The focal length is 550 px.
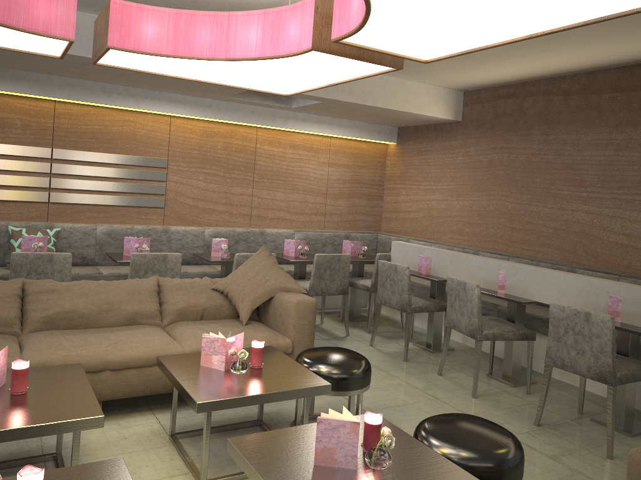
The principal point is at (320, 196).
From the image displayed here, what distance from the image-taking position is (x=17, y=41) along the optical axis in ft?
8.29

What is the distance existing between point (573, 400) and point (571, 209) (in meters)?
1.69

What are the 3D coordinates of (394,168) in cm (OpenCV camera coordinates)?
(92, -35, 695)

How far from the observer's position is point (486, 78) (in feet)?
17.3

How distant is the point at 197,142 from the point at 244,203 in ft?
2.78

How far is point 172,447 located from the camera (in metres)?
2.75

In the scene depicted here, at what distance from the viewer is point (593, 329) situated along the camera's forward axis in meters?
3.06

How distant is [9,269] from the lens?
4.70m

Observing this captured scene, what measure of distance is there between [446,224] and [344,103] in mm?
1831

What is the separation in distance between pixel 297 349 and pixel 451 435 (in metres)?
1.56

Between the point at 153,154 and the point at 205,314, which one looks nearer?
the point at 205,314

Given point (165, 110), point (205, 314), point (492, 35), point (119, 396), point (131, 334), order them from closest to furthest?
point (492, 35)
point (119, 396)
point (131, 334)
point (205, 314)
point (165, 110)

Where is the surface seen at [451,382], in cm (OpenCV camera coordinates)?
(95, 135, 401)

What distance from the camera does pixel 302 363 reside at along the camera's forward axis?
9.59 feet

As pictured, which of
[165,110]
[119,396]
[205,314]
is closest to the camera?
[119,396]

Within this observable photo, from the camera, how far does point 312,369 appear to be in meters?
2.86

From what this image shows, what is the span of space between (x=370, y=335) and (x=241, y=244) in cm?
171

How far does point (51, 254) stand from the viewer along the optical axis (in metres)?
3.81

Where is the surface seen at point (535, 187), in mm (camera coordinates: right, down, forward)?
(1990, -86, 5122)

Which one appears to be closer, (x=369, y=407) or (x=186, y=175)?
(x=369, y=407)

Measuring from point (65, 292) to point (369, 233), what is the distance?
412 cm

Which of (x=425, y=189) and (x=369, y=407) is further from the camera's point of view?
(x=425, y=189)

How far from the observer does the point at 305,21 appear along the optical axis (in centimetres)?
230
